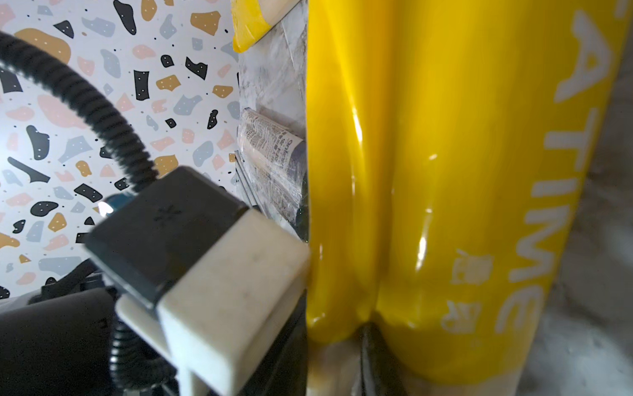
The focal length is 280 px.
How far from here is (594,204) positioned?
79 mm

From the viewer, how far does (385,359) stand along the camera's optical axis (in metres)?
0.078

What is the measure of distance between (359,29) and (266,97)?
1.133 feet

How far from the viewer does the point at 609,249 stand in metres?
0.077

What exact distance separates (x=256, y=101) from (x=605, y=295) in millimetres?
434

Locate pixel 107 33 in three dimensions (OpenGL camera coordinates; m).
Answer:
(-0.361, 0.269, -0.501)

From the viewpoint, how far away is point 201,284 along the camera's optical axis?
0.064m

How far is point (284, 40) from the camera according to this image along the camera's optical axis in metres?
0.295

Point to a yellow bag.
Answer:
(440,148)

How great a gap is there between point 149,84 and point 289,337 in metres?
0.615

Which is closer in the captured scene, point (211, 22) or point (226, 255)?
point (226, 255)

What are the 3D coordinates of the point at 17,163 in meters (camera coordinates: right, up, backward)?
(-0.537, 0.061, -0.545)

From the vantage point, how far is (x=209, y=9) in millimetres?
534

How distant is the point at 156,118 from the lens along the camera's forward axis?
59.0cm

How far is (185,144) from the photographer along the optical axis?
0.634 m

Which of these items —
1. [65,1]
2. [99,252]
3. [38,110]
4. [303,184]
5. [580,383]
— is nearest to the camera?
[99,252]

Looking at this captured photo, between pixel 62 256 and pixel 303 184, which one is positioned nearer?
pixel 303 184

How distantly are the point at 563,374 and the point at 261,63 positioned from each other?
399 millimetres
